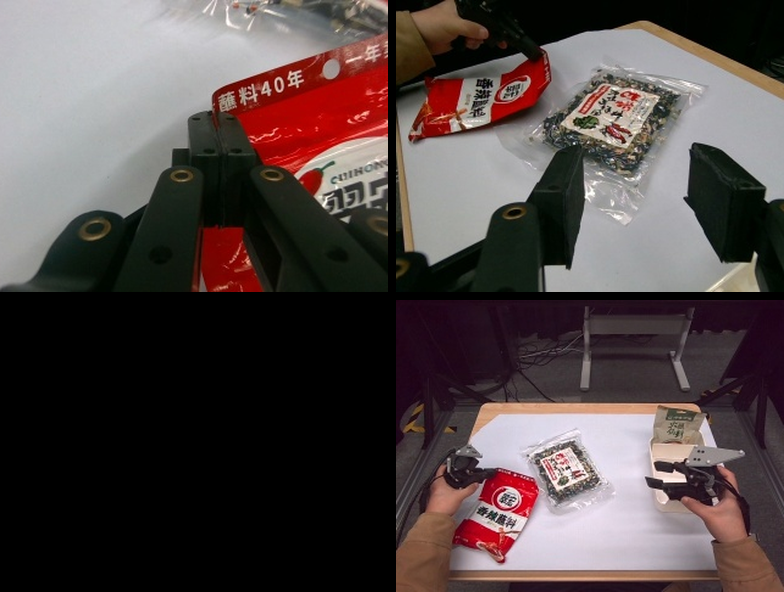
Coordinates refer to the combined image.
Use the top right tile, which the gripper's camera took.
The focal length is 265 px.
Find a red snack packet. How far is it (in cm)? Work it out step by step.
Position in the image: (479, 96)
Opposite edges: (421, 110), (549, 81)
Span in pixels = √((549 - 421)² + (110 - 81)²) = 131 px
Actual span ≈ 20.2 cm
Depth = focal length × actual span / span in pixels = 265 × 20.2 / 131 = 40.9 cm
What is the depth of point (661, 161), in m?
0.33
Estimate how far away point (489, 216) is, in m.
0.28
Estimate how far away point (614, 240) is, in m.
0.26
